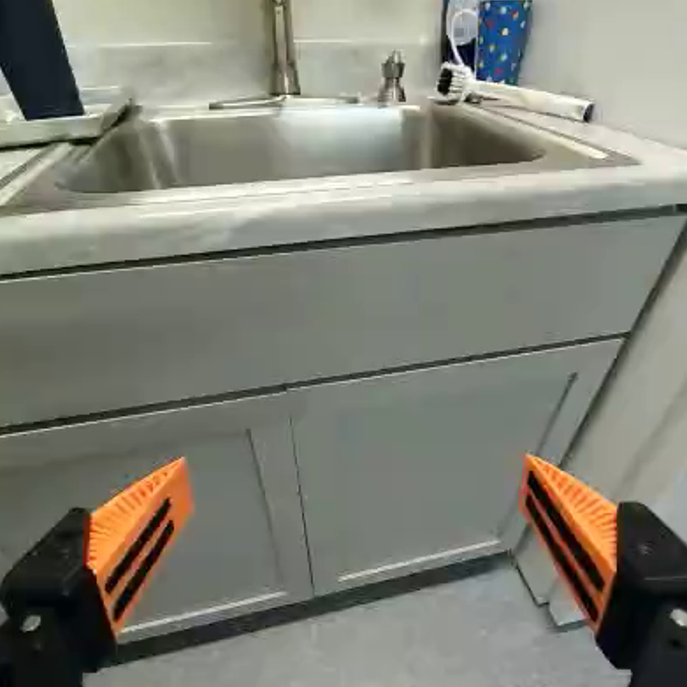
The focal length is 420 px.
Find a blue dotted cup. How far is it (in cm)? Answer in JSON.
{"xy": [505, 14], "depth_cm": 67.4}
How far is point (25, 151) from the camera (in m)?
0.49
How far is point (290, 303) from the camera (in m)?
0.42
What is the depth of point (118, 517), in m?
0.14
